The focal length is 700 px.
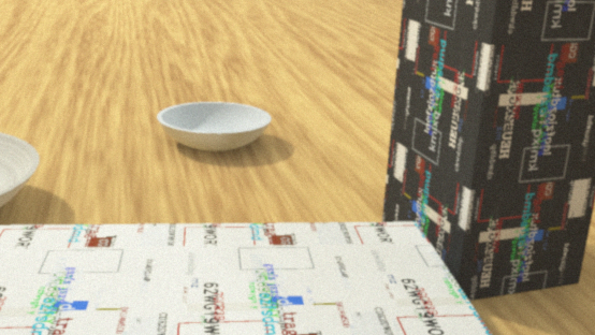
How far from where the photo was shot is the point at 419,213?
13.84 inches

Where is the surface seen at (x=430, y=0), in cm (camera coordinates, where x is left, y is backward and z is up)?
(-6.2, -32.6, 7.8)

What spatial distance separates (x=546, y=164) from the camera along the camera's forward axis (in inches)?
12.47

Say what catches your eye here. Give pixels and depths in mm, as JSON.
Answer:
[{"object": "book", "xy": [206, 330], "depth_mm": 235}, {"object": "bowl", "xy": [214, 122], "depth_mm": 557}]

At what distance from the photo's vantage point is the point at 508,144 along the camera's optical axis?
0.306 m

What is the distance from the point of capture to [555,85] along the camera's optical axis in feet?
0.995

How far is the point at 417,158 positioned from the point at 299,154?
178 mm

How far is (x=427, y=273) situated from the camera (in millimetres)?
280

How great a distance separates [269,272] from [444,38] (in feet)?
0.437

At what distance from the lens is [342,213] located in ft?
1.376

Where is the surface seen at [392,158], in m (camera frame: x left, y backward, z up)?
(-0.051, -0.374, 0.005)

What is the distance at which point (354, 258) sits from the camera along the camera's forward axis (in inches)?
11.39

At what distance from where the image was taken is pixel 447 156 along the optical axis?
0.323 metres
